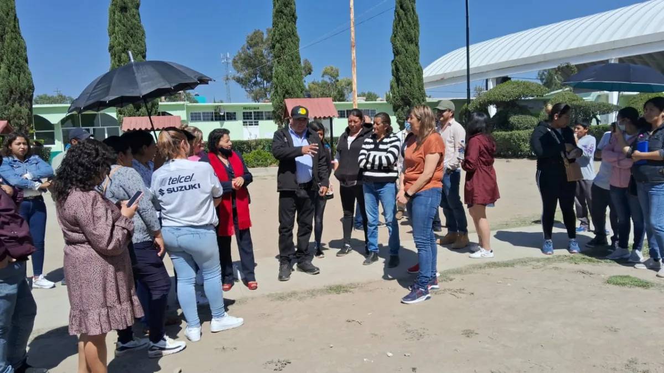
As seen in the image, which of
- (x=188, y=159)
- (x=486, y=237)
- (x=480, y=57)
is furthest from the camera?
(x=480, y=57)

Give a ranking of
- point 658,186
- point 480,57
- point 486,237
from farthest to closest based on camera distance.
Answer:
1. point 480,57
2. point 486,237
3. point 658,186

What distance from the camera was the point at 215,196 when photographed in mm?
3867

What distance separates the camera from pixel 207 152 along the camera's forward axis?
5609 mm

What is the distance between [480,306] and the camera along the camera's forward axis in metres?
4.40

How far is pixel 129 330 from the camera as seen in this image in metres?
3.80

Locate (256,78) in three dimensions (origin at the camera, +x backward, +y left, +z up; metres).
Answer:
(-54.72, 8.72, 12.46)

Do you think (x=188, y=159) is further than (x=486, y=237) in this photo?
No

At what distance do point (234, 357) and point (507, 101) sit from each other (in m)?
21.8

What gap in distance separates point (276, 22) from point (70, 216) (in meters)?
21.8

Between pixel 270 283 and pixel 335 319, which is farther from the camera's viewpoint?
pixel 270 283

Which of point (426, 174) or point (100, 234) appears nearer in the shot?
point (100, 234)

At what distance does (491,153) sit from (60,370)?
4902mm

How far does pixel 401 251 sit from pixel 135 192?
3.84 meters

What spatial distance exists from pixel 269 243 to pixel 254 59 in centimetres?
4917

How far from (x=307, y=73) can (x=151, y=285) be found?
51.8 metres

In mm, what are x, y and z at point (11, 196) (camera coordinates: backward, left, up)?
(-3268, 2212, -69)

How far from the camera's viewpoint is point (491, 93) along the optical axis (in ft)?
74.5

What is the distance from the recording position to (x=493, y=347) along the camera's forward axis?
358 centimetres

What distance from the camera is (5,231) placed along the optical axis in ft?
9.55

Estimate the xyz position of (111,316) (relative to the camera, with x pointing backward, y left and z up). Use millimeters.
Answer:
(-2938, 1367, -810)

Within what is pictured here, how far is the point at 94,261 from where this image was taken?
9.39ft

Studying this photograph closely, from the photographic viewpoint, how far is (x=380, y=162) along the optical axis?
17.7ft
